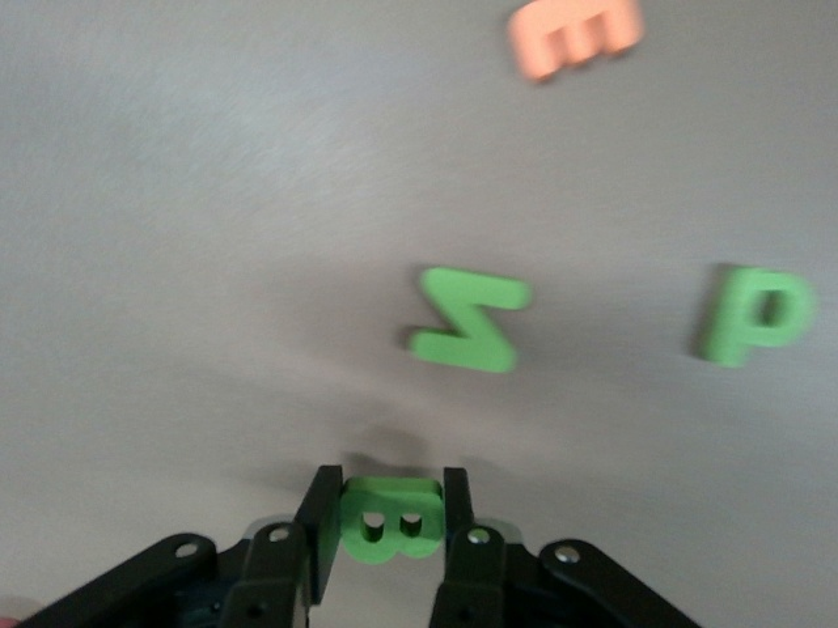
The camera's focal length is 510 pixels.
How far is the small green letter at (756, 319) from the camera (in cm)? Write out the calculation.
True size ≈ 2.6 cm
Opposite edges: (717, 306), (800, 334)
Size in the image = √((800 − 717)² + (334 − 306)²) = 88 px
Depth = focal length × true size / size in the image = 510 × 2.6 / 88 = 15.1 cm
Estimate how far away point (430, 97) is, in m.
0.15
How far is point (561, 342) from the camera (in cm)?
16.6
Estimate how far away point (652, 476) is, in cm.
17.4
